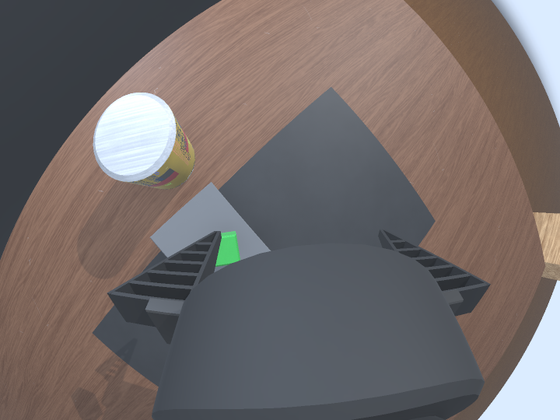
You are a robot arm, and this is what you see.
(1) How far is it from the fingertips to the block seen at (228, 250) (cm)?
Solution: The block seen at (228, 250) lies roughly 9 centimeters from the fingertips.
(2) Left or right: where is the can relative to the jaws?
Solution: Measured against the claw, the can lies left.
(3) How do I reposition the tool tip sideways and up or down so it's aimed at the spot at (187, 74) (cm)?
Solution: Lining the jaws up with the spot at (187, 74) requires a translation of 12 centimeters left and 8 centimeters up.
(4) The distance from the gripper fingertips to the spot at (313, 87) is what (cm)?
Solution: The gap from the gripper tips to the spot at (313, 87) is around 25 centimeters.
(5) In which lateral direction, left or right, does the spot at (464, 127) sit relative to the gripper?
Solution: The lateral correction needed for the spot at (464, 127) is to the right.
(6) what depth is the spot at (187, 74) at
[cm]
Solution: By my estimate, the spot at (187, 74) is 27 centimeters from the camera.
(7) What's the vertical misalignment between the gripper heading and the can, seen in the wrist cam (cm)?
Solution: The end-effector-frame vertical offset from the gripper line to the can comes out to 3 centimeters up.
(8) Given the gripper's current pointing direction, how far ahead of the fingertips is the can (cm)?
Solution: Measured along the approach axis, the fingertips are short of the can by 5 centimeters.
